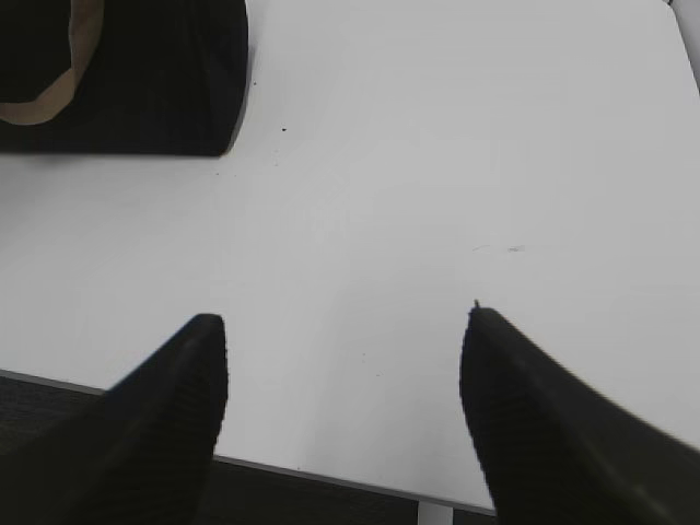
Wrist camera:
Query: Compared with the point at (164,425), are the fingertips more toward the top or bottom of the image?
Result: The fingertips are nearer the top of the image than the point at (164,425).
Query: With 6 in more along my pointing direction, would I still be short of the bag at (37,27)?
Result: yes
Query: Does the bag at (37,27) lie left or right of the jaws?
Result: That's left.
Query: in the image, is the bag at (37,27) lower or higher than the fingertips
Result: In the image, the bag at (37,27) appears higher than the fingertips.
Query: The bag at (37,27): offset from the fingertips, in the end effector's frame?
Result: It's 7.8 in to the left, 2.2 in up and 11.4 in forward.
